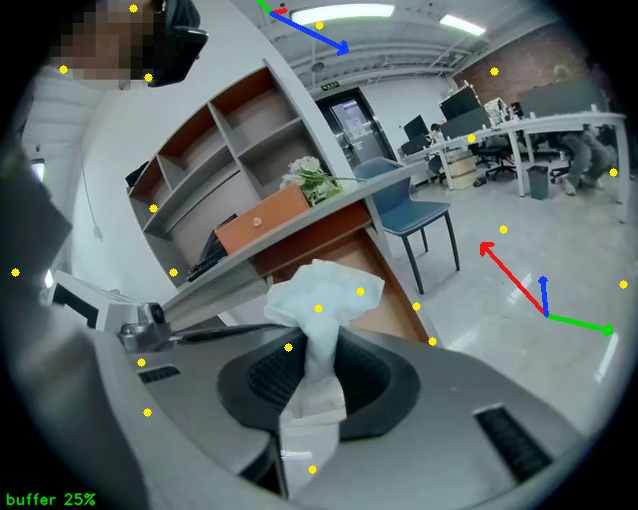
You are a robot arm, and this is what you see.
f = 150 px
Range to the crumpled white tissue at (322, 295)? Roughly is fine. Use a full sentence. The image puts the crumpled white tissue at (322, 295) at a depth of 10 cm.
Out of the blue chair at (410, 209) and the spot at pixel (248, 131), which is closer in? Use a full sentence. Checking the blue chair at (410, 209) against the spot at pixel (248, 131), the one with less depth is the spot at pixel (248, 131).
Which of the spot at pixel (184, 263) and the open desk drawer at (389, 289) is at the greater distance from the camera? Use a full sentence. Of the spot at pixel (184, 263) and the open desk drawer at (389, 289), the camera is farther from the spot at pixel (184, 263).
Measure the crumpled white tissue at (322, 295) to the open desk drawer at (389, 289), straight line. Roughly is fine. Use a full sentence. The crumpled white tissue at (322, 295) and the open desk drawer at (389, 289) sit about 17 cm from each other.
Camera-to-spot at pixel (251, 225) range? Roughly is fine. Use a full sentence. The camera sees the spot at pixel (251, 225) at a depth of 35 cm.
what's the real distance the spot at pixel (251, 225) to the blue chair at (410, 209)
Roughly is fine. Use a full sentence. The distance of the spot at pixel (251, 225) from the blue chair at (410, 209) is about 94 cm.
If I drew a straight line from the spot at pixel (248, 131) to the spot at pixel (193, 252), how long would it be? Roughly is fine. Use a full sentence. Measured in 3D, the distance from the spot at pixel (248, 131) to the spot at pixel (193, 252) is 65 cm.
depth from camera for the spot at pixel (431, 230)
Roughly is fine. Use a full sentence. From where the picture was taken, the spot at pixel (431, 230) is about 129 cm away.
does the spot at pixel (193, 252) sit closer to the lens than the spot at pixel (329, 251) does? No.
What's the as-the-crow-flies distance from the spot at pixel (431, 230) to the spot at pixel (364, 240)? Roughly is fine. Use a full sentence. The Euclidean distance from the spot at pixel (431, 230) to the spot at pixel (364, 240) measures 145 cm.
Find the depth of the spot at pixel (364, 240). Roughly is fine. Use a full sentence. Relative to the camera, the spot at pixel (364, 240) sits at a depth of 28 cm.
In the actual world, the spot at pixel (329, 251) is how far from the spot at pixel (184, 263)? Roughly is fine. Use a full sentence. The distance from the spot at pixel (329, 251) to the spot at pixel (184, 263) is 84 cm.
